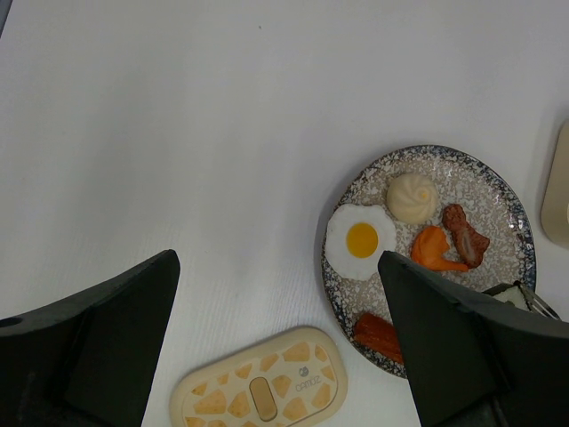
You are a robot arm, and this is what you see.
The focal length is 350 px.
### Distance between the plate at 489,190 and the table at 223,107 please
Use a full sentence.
A string stretched from the plate at 489,190 to the table at 223,107 would measure 34.1 cm.

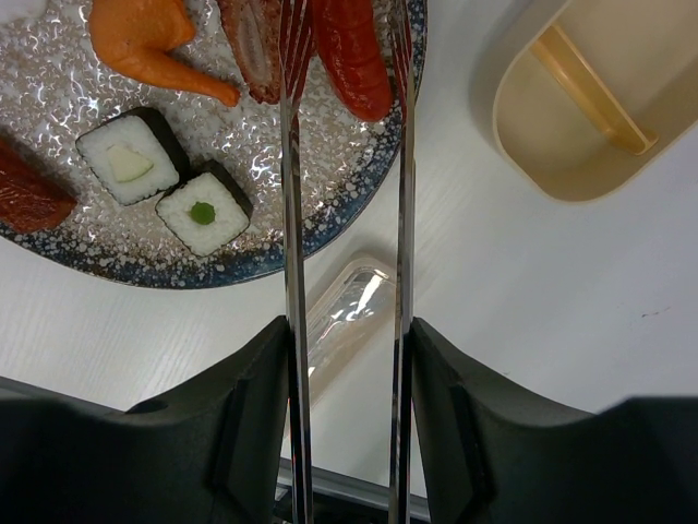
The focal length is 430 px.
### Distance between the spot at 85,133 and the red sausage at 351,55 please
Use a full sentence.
A string stretched from the spot at 85,133 to the red sausage at 351,55 would measure 13.7 cm.

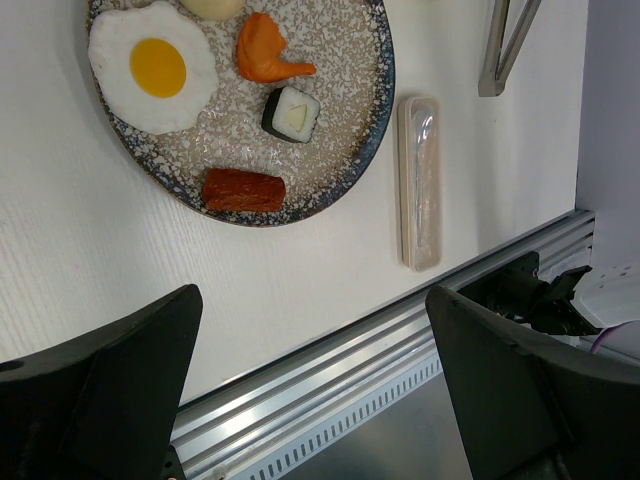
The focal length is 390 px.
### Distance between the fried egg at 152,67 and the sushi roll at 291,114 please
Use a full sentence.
A string stretched from the fried egg at 152,67 to the sushi roll at 291,114 would measure 11.2 cm.

